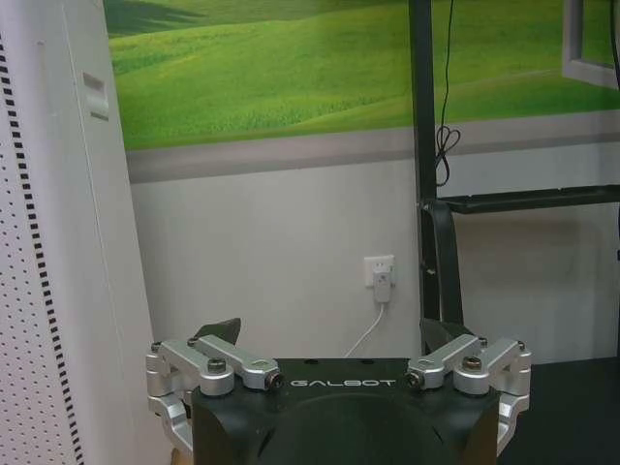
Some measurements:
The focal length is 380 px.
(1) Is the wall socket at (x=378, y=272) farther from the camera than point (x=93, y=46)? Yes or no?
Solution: yes
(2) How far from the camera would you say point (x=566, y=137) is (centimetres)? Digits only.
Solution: 102.0
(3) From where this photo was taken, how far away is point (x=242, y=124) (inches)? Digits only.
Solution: 38.7
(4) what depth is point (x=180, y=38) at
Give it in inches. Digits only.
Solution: 37.2
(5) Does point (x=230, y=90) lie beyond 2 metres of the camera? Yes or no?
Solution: no
